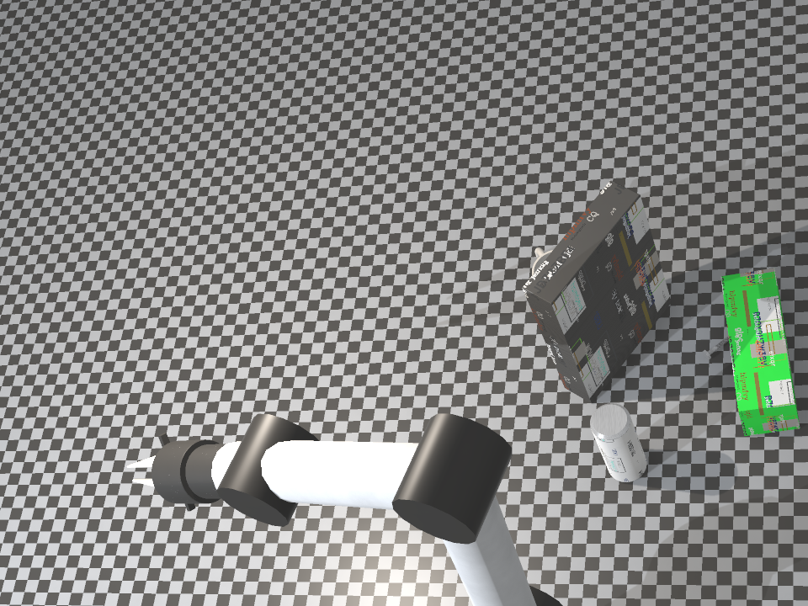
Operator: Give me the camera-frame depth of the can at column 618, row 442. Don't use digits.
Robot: two hundred fourteen centimetres
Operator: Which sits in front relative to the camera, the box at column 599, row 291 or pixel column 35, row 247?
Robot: the box at column 599, row 291
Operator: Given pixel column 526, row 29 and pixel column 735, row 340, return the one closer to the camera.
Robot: pixel column 735, row 340
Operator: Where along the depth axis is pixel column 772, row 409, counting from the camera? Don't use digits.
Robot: two hundred sixteen centimetres
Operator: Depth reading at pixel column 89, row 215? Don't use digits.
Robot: two hundred seventy-seven centimetres
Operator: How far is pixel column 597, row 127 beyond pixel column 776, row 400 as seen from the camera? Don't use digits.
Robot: forty-one centimetres
